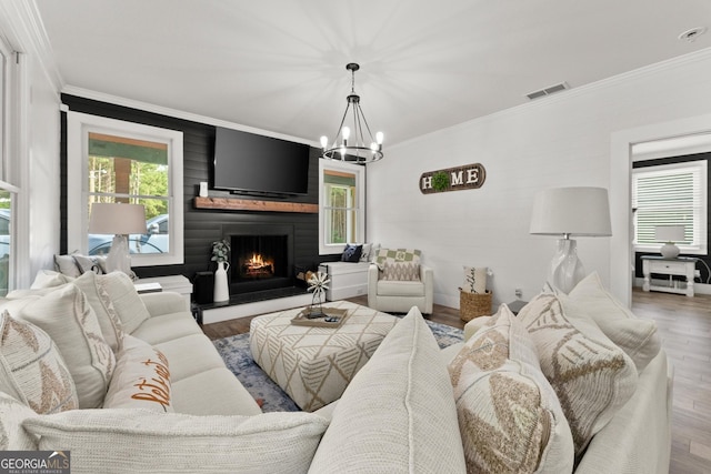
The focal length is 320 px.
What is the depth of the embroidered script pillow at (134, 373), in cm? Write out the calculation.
Opposite edges: (131, 335), (131, 408)
True size ≈ 25.5 cm
Size in pixels = 408 - 335 = 73 px
Depth = focal length * true size / size in pixels = 320 * 25.5 / 73 = 111.8 cm
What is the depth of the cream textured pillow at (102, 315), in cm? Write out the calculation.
Opposite edges: (82, 274), (122, 347)
True size ≈ 40.1 cm
Size in pixels = sqrt((122 - 82)^2 + (347 - 274)^2) = 83 px
Depth = focal length * true size / size in pixels = 320 * 40.1 / 83 = 154.6 cm
